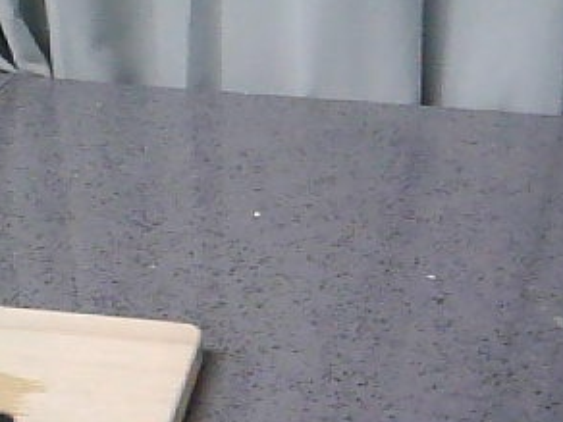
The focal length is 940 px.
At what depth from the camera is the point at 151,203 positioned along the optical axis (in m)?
0.58

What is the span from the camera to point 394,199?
593 millimetres

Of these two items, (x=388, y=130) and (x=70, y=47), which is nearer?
(x=388, y=130)

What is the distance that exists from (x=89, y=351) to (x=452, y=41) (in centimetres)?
40.8

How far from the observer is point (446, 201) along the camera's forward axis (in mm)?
592

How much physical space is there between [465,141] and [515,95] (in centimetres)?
7.9

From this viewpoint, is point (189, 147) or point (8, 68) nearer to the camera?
point (189, 147)

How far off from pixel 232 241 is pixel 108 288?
0.262 feet

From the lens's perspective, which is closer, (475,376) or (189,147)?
(475,376)

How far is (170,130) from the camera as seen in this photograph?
0.68m

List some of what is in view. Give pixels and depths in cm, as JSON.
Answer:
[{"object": "grey counter", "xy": [461, 278], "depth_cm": 51.4}]

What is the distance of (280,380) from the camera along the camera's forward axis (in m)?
0.44

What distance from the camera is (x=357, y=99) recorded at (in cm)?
73.1

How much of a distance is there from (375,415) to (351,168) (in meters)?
0.24

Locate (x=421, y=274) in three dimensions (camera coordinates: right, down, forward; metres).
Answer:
(0.077, 0.035, 0.518)

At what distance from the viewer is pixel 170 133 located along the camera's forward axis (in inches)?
26.35

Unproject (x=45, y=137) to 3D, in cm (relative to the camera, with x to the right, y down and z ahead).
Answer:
(-16.2, -5.0, 65.8)

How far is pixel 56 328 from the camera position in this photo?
438 mm
